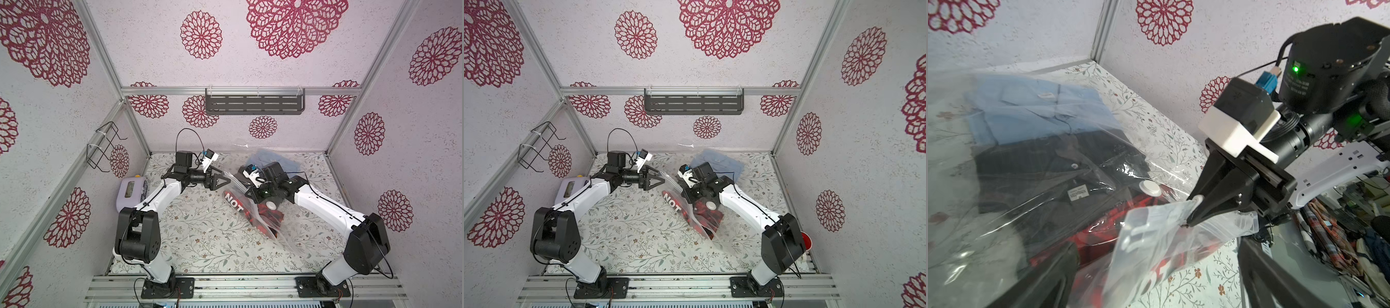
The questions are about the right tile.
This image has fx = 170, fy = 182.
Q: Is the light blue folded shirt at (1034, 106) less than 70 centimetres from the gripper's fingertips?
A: yes
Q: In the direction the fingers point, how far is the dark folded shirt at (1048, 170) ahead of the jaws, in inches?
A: 8.1
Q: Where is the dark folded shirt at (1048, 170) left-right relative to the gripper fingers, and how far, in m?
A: left by 0.208
